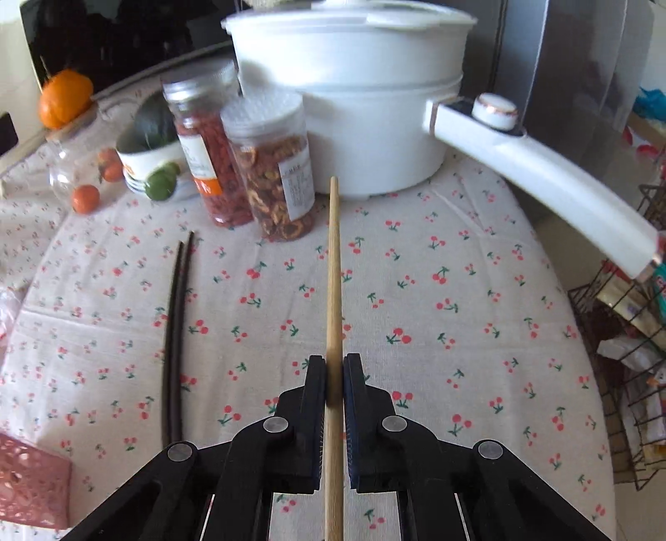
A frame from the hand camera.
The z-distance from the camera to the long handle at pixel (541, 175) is 6.7 inches.
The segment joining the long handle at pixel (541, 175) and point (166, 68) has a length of 20.8 inches.
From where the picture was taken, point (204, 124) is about 7.7 inches away.
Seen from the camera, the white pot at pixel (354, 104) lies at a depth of 7.9 inches.
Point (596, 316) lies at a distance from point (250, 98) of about 18.0 inches.
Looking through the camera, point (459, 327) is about 8.5 inches away.
